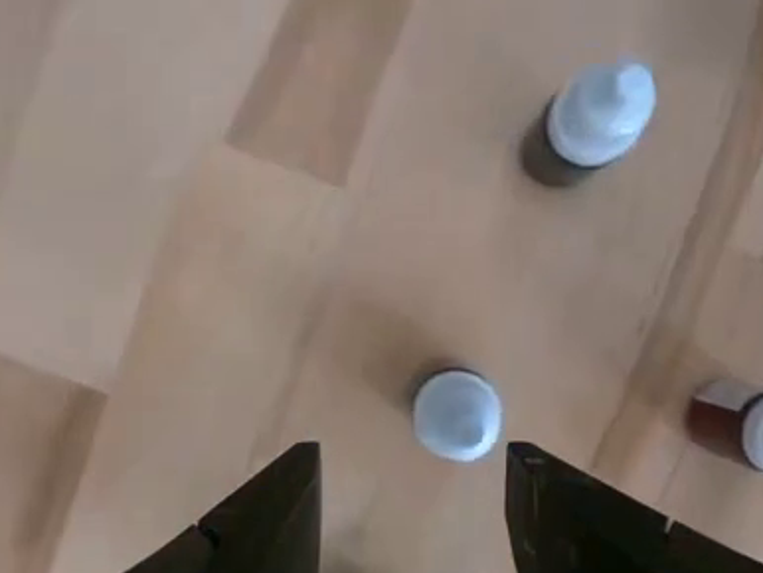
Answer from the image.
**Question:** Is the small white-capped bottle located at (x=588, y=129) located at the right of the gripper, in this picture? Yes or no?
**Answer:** yes

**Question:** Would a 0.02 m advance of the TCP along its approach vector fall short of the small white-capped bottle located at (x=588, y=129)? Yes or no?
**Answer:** yes

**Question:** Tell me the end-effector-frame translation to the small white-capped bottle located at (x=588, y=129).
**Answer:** 0.033 m to the right / 0.053 m up / 0.034 m forward

